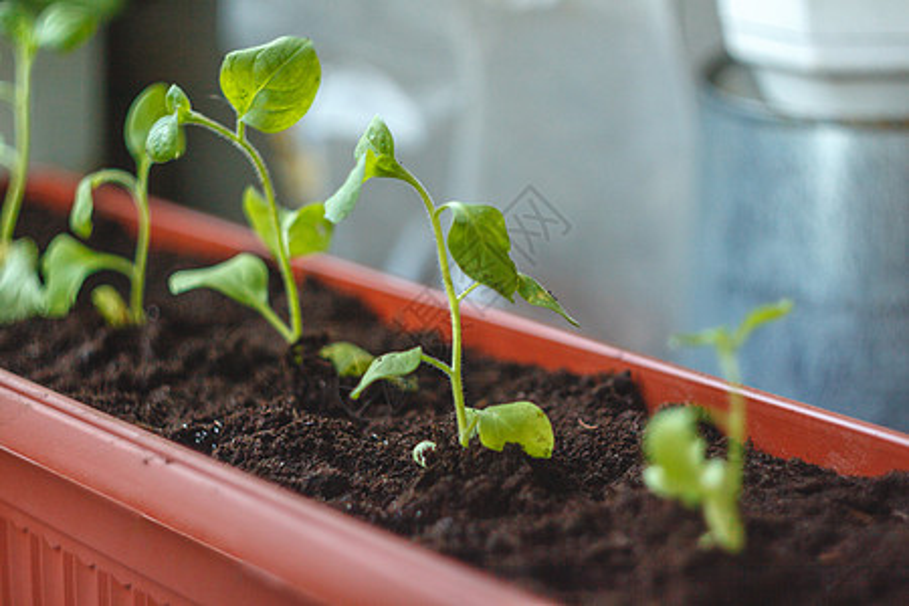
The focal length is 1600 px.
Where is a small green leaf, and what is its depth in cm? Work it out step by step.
Pixel: (364, 168)
Edge pixels: (332, 221), (388, 130)
Span in the image = √((388 - 332)² + (221 - 130)²) = 107 px
True span ≈ 3.2 cm
Distance from the camera = focal length · true span / span in the image = 1600 · 3.2 / 107 = 47.9 cm
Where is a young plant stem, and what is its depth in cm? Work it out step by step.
Pixel: (451, 308)
Edge pixels: (405, 168), (469, 443)
Span in the image = √((469 - 405)² + (443 - 168)²) = 282 px
True span ≈ 8.6 cm
Distance from the camera = focal length · true span / span in the image = 1600 · 8.6 / 282 = 48.8 cm
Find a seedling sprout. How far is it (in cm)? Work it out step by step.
Pixel: (475, 263)
Edge pixels: (378, 118), (528, 453)
Span in the image = √((528 - 378)² + (453 - 118)²) = 367 px
True span ≈ 10.9 cm
Distance from the camera = focal length · true span / span in the image = 1600 · 10.9 / 367 = 47.5 cm
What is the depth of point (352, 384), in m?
0.563
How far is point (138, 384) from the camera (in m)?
0.577
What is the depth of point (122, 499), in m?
0.467
